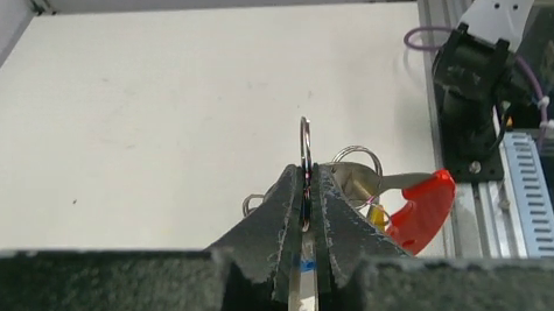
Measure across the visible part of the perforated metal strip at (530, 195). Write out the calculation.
Actual size ≈ 4.0 cm
Opposite edges: (516, 199), (547, 191)
Size in the image = √((547 − 516)² + (199 − 191)²) = 32 px
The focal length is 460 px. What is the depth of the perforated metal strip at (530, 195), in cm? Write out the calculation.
Depth = focal length × actual size ÷ size in the image = 460 × 4.0 ÷ 32 = 57.5 cm
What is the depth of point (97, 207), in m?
0.583
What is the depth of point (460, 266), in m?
0.034
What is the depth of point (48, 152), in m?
0.648
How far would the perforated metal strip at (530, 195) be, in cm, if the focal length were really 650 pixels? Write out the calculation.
Depth = focal length × actual size ÷ size in the image = 650 × 4.0 ÷ 32 = 81.2 cm
